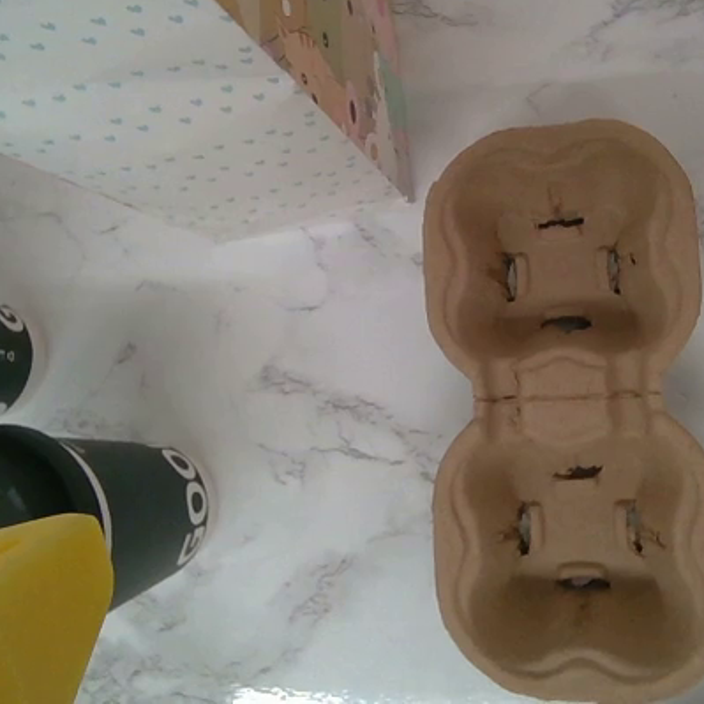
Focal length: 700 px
**Question:** Someone behind the camera has a finger on the cardboard cup carrier at pixel (574, 422). Should I tell them to slide it right or left to reach the takeout coffee at pixel (119, 507)?
**Answer:** Left

**Question:** What sign is the takeout coffee at pixel (119, 507)'s horizontal offset from centre if rightward counts as positive, positive or negative?
**Answer:** Negative

**Question:** Viewed in portrait after an anticlockwise quarter-turn, does the cardboard cup carrier at pixel (574, 422) lie toward the bottom or top?
**Answer:** Top

